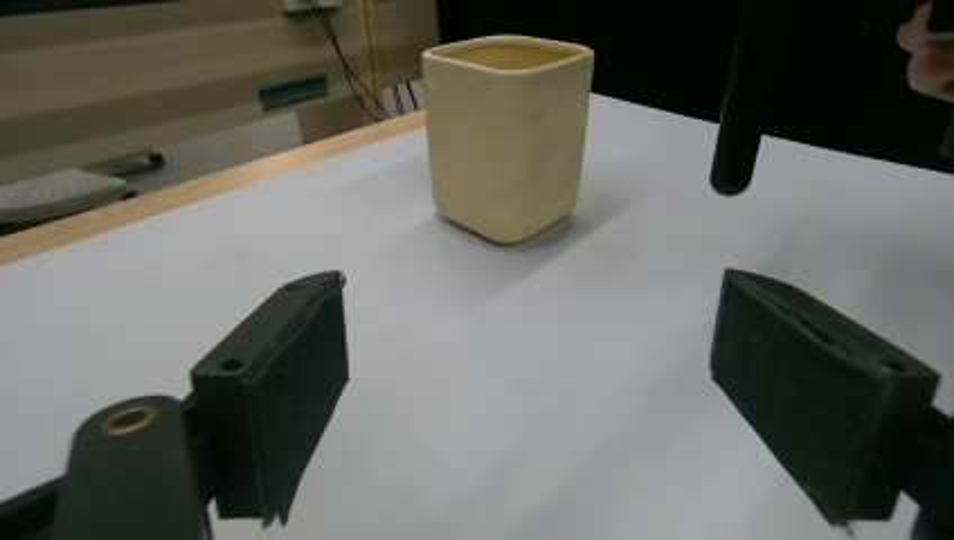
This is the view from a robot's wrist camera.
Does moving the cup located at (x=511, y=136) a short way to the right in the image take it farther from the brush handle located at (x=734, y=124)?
no
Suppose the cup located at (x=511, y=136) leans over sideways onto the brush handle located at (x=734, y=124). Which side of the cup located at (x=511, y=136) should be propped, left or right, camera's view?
right
